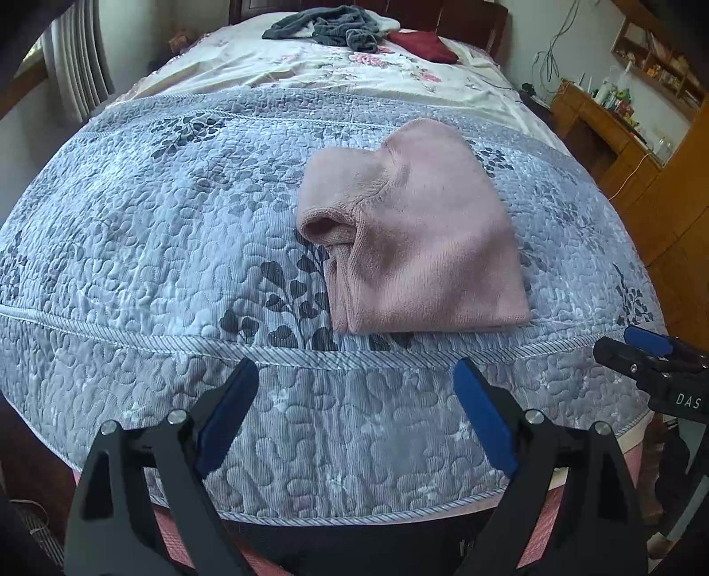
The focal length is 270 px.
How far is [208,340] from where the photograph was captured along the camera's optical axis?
0.221 meters

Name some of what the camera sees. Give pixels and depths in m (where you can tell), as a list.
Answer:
- grey garment [328,29]
- grey quilted bedspread [155,231]: 0.268 m

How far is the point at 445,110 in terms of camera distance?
1.936ft

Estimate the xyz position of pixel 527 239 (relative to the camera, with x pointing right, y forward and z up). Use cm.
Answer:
(26.9, 36.0, 8.2)

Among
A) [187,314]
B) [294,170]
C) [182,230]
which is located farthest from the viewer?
[294,170]

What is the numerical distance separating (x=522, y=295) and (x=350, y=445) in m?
0.236

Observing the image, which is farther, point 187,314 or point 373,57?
point 373,57

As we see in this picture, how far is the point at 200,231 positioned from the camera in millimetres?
287

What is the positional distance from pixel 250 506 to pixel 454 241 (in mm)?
310

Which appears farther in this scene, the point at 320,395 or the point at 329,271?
the point at 329,271

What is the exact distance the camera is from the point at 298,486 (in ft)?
0.586

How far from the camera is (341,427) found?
21.8 centimetres

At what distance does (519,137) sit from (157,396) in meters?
0.940

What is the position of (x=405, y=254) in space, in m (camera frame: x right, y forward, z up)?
(0.049, 0.263, 0.036)

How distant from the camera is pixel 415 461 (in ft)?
0.682

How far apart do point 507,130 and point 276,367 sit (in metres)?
0.821

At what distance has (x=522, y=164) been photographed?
49.2 centimetres

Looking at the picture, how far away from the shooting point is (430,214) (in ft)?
0.917
